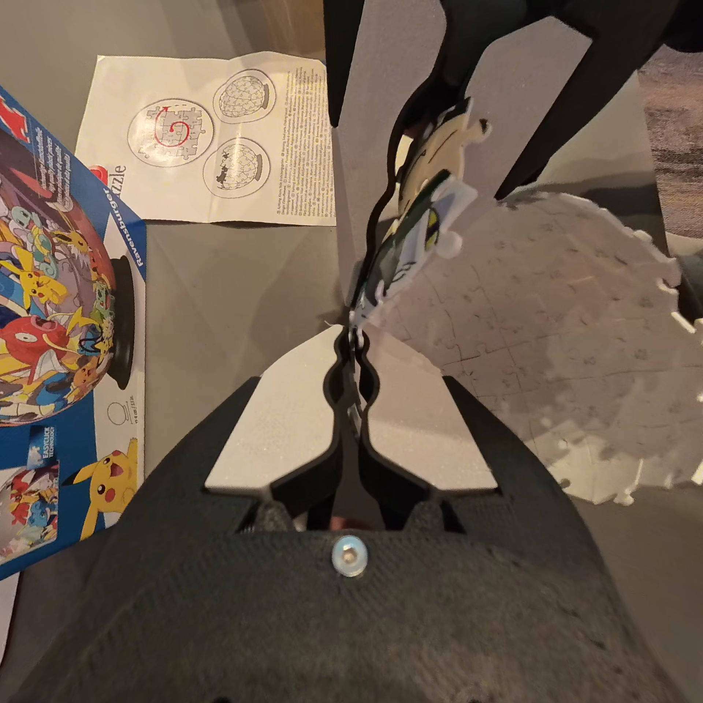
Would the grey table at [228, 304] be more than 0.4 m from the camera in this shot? no
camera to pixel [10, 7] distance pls about 24.8 cm
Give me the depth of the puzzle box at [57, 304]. about 13.5 cm
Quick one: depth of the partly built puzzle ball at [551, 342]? about 13.5 cm
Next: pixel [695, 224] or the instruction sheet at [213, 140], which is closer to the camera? the instruction sheet at [213, 140]
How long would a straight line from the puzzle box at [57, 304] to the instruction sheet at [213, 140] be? about 16.8 cm
